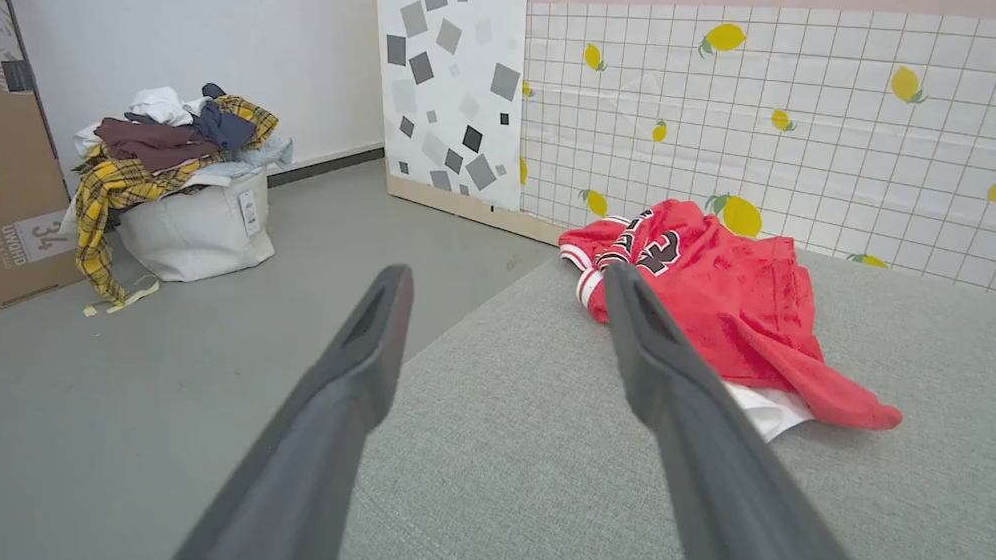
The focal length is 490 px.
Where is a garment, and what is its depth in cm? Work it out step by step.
Pixel: (163, 145)
Edge pixels: (153, 173), (158, 124)
Span in the image = √((158 - 153)² + (173 - 124)²) = 49 px
Actual span ≈ 10.8 cm
Depth = focal length × actual span / span in the image = 490 × 10.8 / 49 = 108.0 cm
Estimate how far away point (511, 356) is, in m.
0.382
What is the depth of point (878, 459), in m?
0.272
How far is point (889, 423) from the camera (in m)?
0.268
